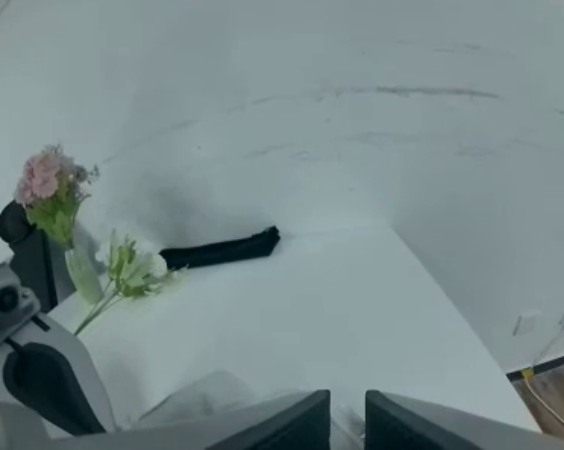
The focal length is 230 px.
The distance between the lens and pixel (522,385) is 49 cm.
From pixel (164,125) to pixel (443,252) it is 75 cm.
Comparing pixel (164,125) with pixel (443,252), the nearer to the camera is pixel (443,252).
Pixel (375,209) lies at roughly 50 cm from the camera.
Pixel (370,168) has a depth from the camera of 48 cm.
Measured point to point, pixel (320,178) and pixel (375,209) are 14 cm apart.
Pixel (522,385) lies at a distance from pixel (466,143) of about 114 cm.
